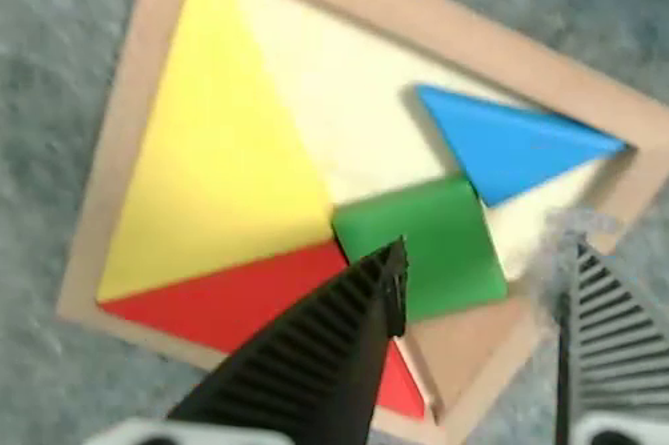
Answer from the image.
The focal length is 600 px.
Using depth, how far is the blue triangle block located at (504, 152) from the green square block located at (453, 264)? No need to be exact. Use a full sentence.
Measured point to point, the blue triangle block located at (504, 152) and the green square block located at (453, 264) are 33 mm apart.
